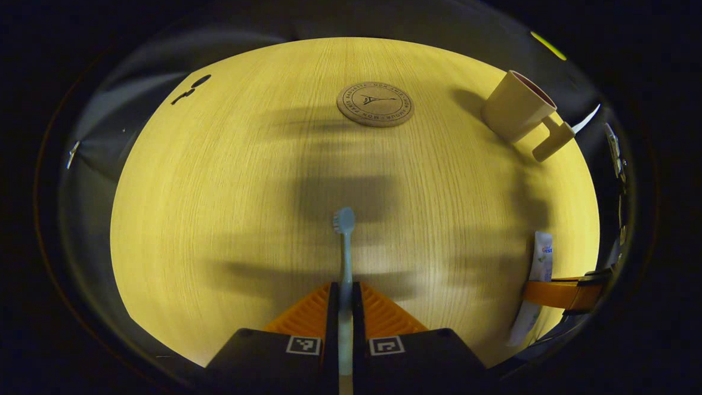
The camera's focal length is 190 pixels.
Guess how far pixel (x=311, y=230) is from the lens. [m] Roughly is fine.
0.16 metres.

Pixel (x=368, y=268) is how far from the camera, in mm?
148 millimetres.

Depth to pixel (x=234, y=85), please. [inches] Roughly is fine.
9 inches.

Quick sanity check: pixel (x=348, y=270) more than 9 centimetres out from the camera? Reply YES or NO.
YES.

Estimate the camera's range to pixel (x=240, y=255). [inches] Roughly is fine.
6 inches.

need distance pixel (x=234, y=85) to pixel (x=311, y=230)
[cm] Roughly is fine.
31 centimetres.

